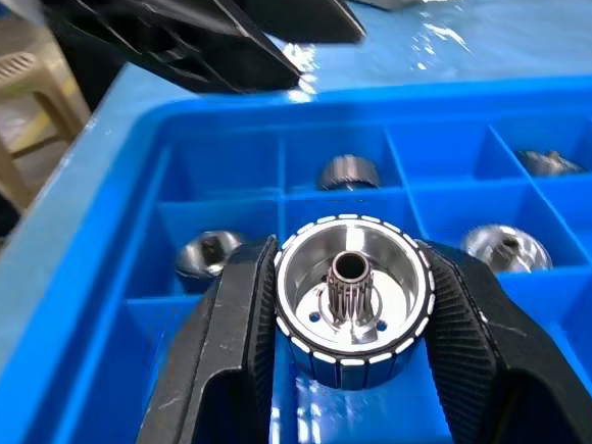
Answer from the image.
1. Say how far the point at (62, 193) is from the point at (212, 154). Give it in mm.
About 91 mm
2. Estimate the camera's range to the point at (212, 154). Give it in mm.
About 192 mm
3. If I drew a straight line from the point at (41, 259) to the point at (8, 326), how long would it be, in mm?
About 37 mm
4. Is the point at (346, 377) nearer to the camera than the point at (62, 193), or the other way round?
The point at (346, 377)
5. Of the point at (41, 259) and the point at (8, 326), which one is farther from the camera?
The point at (41, 259)
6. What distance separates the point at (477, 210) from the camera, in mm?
About 167 mm
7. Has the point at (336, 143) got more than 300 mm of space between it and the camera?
No
